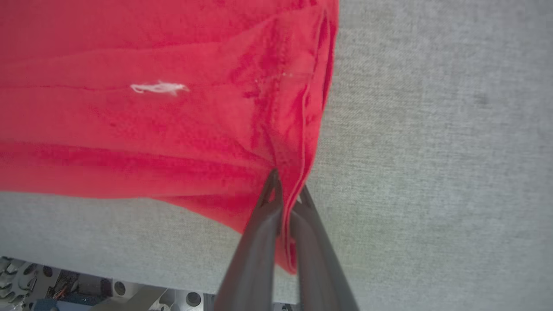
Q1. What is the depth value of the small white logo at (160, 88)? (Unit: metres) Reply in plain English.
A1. The small white logo at (160, 88) has a depth from the camera of 0.097 m.

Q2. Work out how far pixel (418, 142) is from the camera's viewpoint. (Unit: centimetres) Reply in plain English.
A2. From the lens, pixel (418, 142) is about 9.8 cm away.

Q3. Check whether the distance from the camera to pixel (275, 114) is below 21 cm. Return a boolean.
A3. True

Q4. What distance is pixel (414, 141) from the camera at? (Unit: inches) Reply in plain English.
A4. Pixel (414, 141) is at a depth of 3.9 in.

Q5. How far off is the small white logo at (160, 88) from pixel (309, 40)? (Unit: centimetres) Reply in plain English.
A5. In the real scene, pixel (309, 40) and the small white logo at (160, 88) are separated by 6.9 cm, point to point.

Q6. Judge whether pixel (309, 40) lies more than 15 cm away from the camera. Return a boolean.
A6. False

